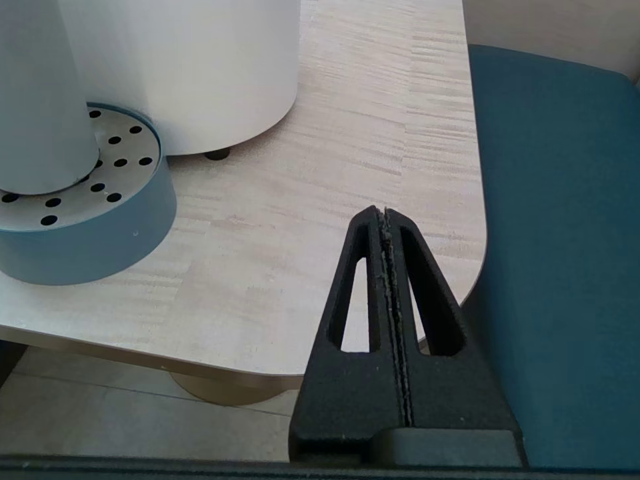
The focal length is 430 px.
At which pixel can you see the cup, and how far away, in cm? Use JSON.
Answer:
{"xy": [6, 101], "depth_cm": 20.1}

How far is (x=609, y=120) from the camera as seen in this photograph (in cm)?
89.4

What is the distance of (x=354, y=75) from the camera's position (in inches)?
16.97

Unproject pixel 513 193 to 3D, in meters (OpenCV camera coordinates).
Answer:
(0.341, -0.082, 0.740)

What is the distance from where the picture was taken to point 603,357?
0.54 meters

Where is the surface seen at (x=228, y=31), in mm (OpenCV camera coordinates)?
(-57, -132, 273)

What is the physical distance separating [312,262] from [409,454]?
0.21m

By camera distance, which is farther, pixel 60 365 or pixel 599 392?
pixel 60 365

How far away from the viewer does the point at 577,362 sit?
0.53 metres

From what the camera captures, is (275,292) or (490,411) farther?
(275,292)

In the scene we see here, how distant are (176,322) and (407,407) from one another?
197 mm

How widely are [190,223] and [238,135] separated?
7.9 cm

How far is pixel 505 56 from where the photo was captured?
1.06m

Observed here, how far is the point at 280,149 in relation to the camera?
0.35 metres

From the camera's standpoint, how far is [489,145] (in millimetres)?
832

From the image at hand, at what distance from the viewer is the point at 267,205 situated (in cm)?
30.8

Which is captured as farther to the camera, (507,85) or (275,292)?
(507,85)

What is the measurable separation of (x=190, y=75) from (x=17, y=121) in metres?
0.11
